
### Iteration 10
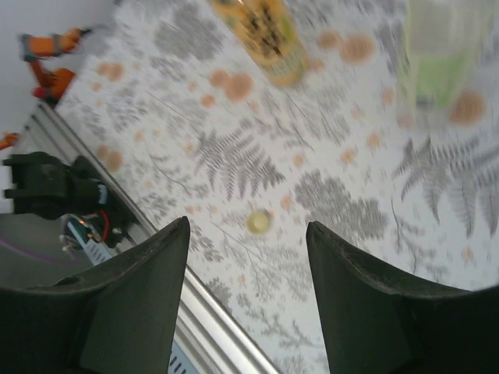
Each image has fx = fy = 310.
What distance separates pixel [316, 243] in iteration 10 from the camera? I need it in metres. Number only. 0.125

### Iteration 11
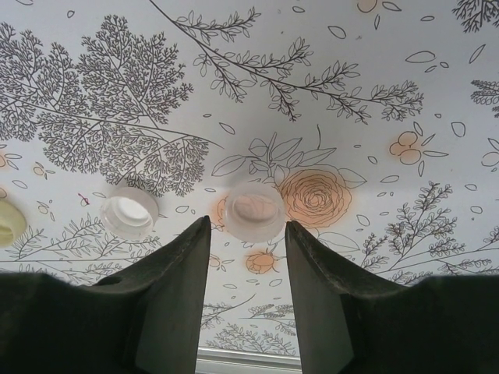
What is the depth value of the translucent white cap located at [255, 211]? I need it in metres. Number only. 0.173
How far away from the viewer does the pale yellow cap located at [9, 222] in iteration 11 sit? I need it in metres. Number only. 0.191

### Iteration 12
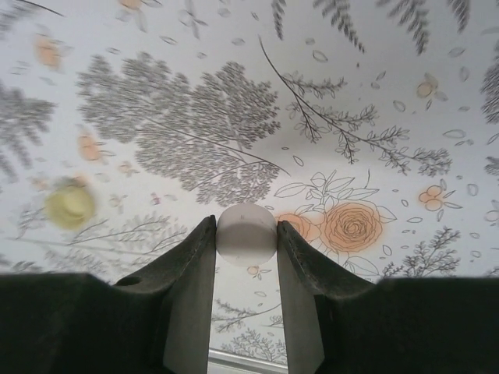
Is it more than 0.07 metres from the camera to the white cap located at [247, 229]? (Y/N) Y
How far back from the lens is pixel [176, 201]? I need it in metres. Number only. 0.209
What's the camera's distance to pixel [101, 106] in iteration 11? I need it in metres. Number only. 0.149
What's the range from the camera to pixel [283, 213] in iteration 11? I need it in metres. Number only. 0.171
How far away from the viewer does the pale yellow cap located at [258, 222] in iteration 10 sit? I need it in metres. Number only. 0.416
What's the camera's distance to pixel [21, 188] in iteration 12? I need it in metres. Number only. 0.218
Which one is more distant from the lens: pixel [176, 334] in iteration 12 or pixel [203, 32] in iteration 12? pixel [203, 32] in iteration 12
